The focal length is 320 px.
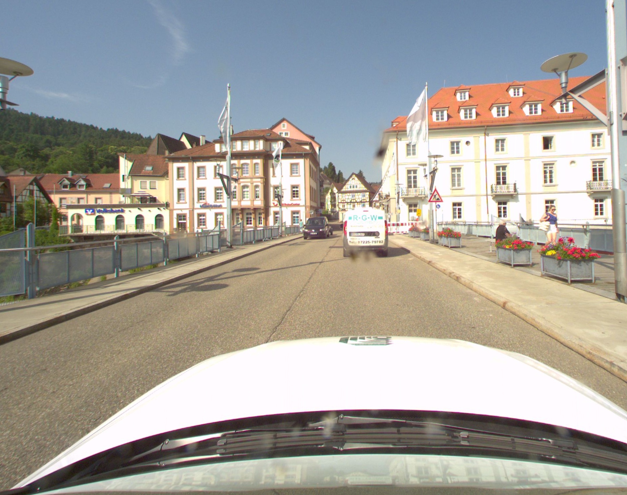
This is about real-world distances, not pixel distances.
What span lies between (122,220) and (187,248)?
40.1 m

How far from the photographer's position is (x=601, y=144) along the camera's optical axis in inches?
1041

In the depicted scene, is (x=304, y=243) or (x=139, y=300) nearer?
(x=139, y=300)

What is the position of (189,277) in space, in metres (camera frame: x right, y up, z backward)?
(-3.27, -0.76, -9.45)

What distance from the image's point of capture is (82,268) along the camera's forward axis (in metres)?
8.53

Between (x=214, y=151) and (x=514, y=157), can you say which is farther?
(x=214, y=151)

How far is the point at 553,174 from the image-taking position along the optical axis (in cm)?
2822

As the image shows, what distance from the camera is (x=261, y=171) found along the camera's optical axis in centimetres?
4336

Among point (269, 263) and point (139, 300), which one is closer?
point (139, 300)

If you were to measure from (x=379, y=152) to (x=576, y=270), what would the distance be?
38.5 meters

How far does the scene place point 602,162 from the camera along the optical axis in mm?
26570

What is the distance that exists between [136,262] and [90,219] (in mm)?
44401

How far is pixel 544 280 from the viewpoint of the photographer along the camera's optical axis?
19.8 feet

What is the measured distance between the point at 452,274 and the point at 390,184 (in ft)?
86.8

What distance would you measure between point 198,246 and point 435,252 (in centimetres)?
966

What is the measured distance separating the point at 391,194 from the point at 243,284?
2735 cm

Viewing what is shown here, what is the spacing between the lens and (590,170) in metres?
26.7

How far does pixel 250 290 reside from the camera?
280 inches

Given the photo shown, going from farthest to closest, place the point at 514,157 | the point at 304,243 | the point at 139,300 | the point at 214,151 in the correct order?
the point at 214,151, the point at 514,157, the point at 304,243, the point at 139,300

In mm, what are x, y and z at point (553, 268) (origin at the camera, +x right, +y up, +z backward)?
(5104, -464, -6200)

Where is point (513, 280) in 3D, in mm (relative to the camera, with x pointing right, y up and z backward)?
(4243, -697, -6305)

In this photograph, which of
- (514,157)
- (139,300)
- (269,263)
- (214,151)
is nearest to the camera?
(139,300)

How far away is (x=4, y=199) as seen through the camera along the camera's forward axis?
5776cm
